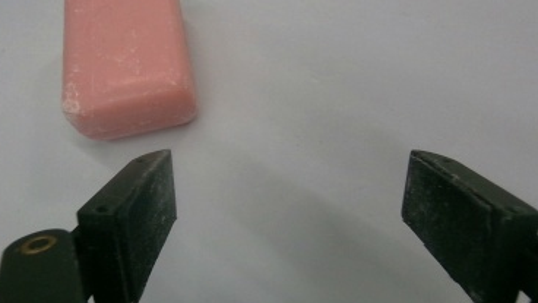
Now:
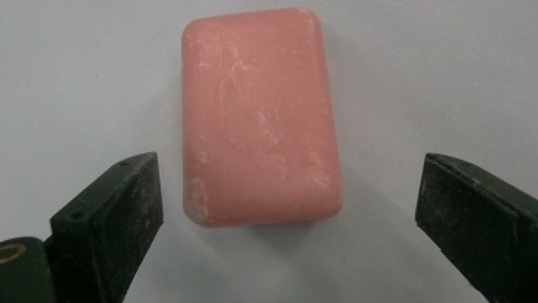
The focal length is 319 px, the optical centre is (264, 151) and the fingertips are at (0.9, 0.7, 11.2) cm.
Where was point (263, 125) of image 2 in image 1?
[123, 42]
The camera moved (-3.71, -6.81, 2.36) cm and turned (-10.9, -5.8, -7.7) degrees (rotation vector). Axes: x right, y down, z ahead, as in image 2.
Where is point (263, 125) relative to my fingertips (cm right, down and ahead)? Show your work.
In image 1: (123, 42)
Lens distortion: small
With the camera's turn undone = (123, 42) rotated by (10.9, 5.8, 7.7) degrees = (170, -43)
Disparity in y = -43 - 125 = -168 px
Pixels from centre = -43 - 151 = -194 px
Depth = (focal length × move down - pixels from centre × move ahead) / disparity = (319 × (-6.81) - (-194) × 2.36) / (-168) = (-2172.39 - (-457.84)) / (-168) = -1714.55 / (-168) = 10.2 cm
Right of the camera = (x - centre x) × depth / focal length = (263 - 264) × 10.2 / 319 = 0.0 cm
Down from the camera = (y - centre y) × depth / focal length = (125 - 151) × 10.2 / 319 = -0.8 cm
From the fingertips = (right, down, depth) - fingertips = (0.0, -0.8, 10.2) - (0.9, 0.7, 11.2) = (-0.9, -1.5, -1.0) cm
Between the fingers? maybe
